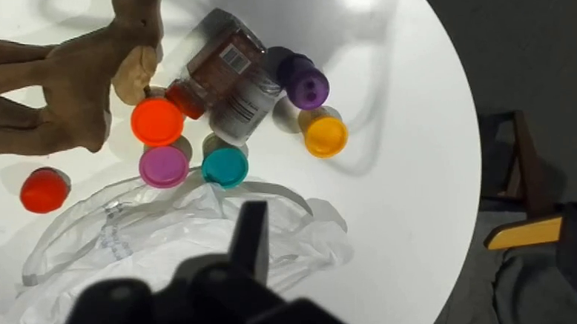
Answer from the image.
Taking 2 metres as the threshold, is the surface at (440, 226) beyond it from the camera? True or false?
false
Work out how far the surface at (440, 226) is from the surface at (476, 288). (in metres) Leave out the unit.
1.097
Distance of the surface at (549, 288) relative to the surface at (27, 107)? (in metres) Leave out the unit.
1.358
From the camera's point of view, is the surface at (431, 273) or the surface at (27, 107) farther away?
surface at (431, 273)
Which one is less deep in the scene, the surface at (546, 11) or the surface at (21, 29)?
surface at (21, 29)
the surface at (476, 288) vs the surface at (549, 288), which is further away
surface at (476, 288)
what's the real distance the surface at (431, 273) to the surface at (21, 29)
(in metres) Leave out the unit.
0.651
